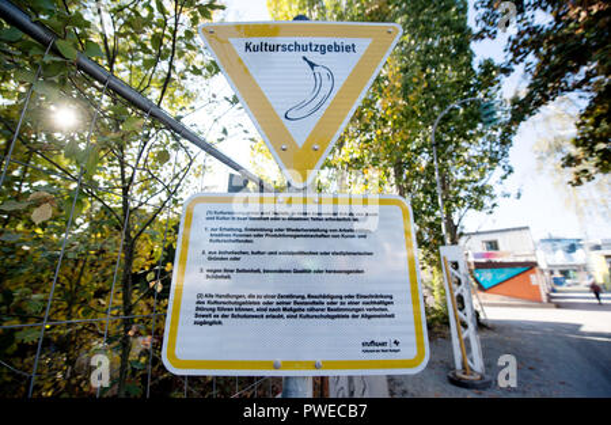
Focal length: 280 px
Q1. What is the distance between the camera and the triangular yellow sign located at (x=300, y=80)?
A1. 85.4 cm from the camera.

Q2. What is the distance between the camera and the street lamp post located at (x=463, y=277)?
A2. 357.1 cm from the camera.

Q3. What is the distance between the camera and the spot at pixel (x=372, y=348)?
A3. 71.4 cm from the camera.

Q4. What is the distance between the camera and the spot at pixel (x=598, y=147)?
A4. 291.0 cm from the camera.

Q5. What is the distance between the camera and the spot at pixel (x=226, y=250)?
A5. 75.4 cm from the camera.

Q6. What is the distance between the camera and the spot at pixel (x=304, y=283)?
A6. 74.1 cm from the camera.

